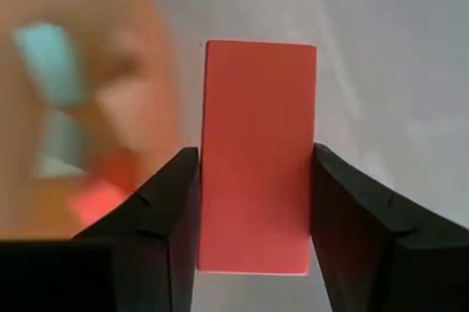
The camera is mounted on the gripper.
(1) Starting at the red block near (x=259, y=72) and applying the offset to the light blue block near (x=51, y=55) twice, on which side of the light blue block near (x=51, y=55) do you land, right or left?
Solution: left
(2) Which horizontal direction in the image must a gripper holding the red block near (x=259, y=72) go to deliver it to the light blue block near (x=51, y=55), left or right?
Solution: left
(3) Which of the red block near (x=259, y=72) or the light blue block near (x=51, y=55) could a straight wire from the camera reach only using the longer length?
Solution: the light blue block
